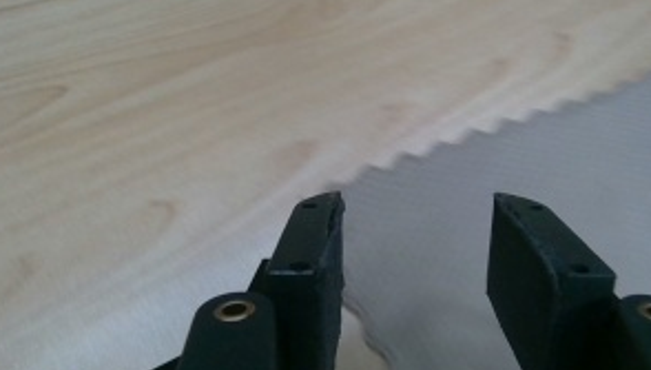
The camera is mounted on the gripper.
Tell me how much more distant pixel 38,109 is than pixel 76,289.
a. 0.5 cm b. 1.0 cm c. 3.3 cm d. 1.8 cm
c.
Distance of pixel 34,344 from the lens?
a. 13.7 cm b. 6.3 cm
a.
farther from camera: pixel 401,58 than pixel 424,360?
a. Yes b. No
a.
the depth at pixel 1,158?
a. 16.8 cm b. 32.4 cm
a.
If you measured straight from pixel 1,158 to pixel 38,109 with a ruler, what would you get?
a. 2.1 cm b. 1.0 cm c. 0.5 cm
a.
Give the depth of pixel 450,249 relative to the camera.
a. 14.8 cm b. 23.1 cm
a.
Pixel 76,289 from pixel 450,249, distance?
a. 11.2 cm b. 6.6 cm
a.
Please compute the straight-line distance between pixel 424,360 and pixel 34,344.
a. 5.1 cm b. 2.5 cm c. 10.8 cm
c.
